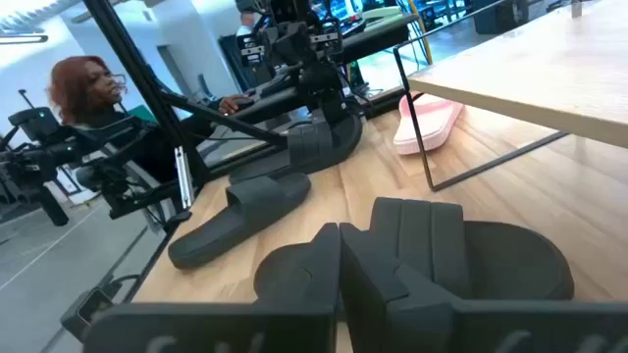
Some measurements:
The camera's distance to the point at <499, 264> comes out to 0.231m.
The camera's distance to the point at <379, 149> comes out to 0.570m.
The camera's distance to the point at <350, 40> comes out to 0.952m.
